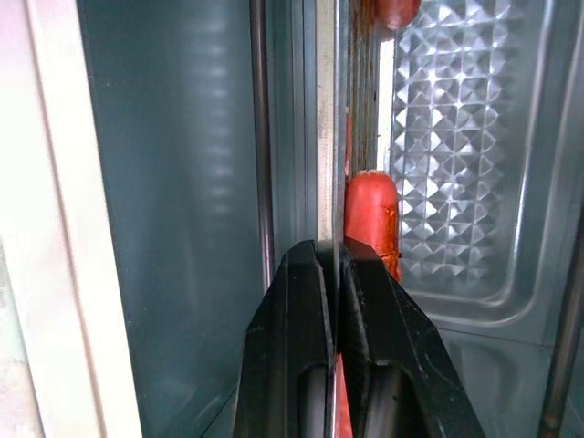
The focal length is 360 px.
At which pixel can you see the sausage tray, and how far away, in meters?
[446, 164], 0.272 meters

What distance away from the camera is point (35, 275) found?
0.104 m

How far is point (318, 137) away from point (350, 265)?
30mm

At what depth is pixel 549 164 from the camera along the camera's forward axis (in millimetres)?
232

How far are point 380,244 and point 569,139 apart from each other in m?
0.212

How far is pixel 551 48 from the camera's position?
0.219 metres

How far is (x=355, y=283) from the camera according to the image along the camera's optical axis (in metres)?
0.071

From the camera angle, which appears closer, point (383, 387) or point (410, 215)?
point (383, 387)

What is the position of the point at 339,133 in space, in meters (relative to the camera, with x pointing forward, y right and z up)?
(0.080, 0.012, 0.019)

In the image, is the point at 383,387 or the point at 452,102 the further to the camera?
the point at 452,102

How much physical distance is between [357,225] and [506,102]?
8.54 inches

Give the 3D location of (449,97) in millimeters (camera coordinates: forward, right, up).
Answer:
(263, 119, 90)

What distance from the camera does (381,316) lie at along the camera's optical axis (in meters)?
0.065

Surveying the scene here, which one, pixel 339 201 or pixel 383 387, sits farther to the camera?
pixel 339 201

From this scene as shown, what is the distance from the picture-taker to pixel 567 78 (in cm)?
22.1

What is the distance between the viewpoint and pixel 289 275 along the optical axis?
7.4 cm

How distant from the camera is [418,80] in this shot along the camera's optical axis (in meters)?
0.267

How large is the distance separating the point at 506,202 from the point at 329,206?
21.8 cm
